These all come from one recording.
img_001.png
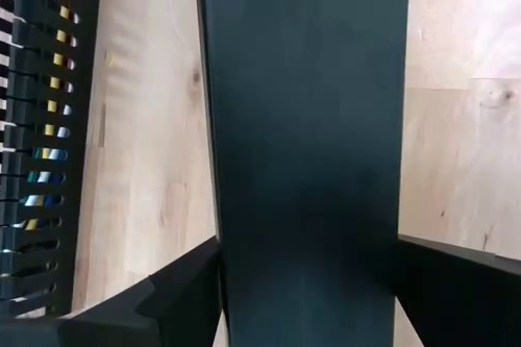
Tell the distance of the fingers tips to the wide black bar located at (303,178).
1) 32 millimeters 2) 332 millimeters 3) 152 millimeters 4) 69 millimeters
1) 32 millimeters
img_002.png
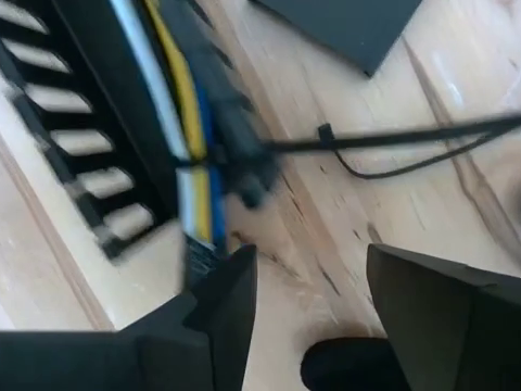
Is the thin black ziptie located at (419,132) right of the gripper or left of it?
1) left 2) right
2) right
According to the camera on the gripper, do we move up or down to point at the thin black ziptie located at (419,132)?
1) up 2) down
1) up
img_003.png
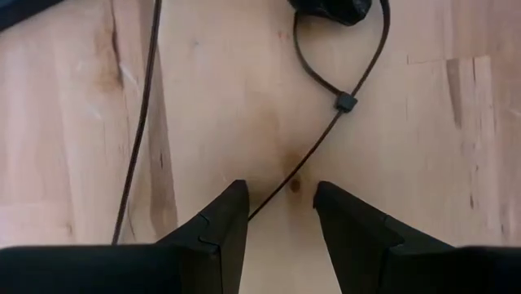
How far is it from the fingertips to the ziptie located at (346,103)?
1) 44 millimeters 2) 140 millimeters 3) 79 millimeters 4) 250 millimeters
1) 44 millimeters
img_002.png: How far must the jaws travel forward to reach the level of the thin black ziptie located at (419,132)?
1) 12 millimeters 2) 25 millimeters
2) 25 millimeters
